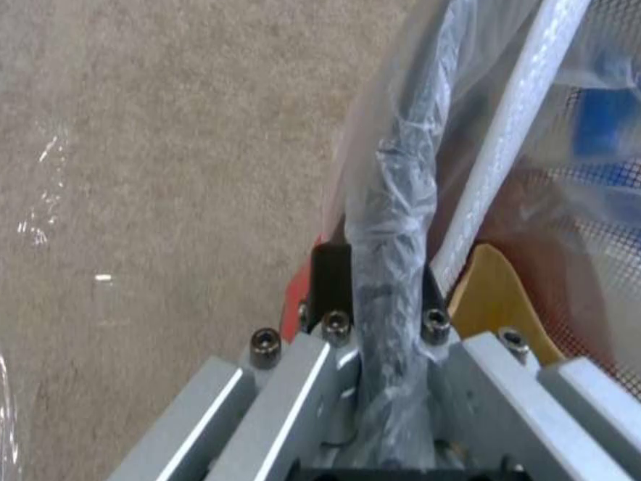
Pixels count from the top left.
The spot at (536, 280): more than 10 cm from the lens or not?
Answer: Yep
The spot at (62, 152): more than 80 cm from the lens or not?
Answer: Nope
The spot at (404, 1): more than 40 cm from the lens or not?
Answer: Yep
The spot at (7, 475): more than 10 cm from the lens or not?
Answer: Yep
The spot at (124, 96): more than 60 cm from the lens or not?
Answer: Nope
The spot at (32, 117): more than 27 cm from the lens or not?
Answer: Yep
